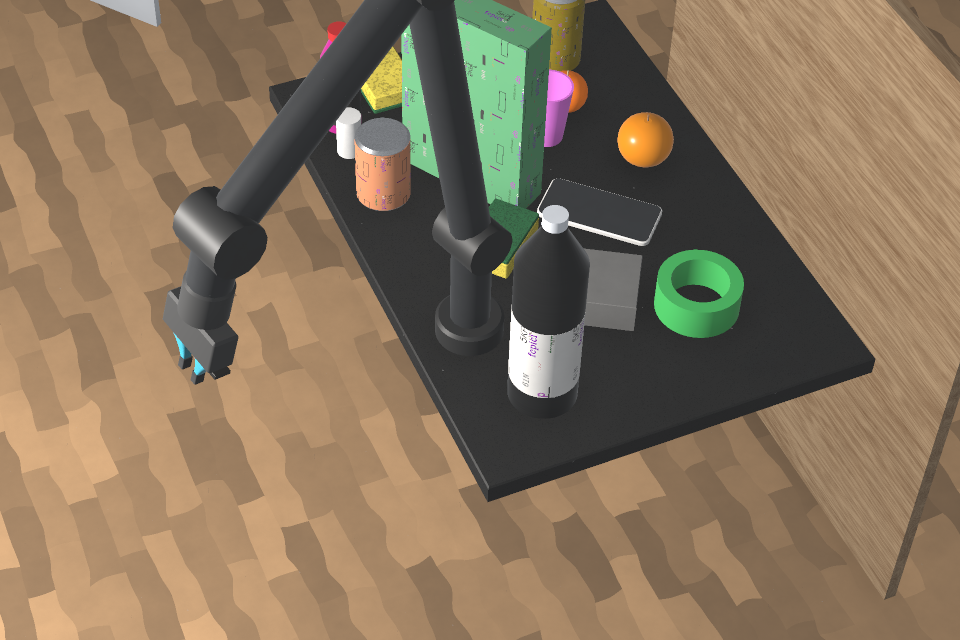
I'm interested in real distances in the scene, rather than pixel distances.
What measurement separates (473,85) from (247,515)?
2.889 ft

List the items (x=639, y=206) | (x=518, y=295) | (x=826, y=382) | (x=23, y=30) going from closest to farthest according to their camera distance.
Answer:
(x=518, y=295) → (x=826, y=382) → (x=639, y=206) → (x=23, y=30)

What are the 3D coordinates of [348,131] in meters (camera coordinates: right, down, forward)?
(-0.180, -0.258, 2.649)

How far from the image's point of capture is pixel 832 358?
2461 mm

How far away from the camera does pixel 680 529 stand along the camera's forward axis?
302.9cm

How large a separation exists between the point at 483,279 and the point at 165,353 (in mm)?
1028

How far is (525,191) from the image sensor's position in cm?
260.0

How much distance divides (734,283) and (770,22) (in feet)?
1.560

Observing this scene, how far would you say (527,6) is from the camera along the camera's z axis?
12.750 ft

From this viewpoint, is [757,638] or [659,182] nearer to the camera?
[659,182]

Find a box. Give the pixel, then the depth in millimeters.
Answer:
(612, 289), 2471 millimeters

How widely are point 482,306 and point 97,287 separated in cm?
114.7

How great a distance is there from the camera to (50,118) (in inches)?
142.91

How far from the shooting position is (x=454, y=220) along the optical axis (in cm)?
228.8

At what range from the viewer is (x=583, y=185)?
2.651 metres

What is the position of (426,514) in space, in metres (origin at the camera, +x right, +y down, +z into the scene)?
(-0.084, 0.305, 3.036)

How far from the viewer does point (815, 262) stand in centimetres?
283.9

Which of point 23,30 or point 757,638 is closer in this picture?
point 757,638
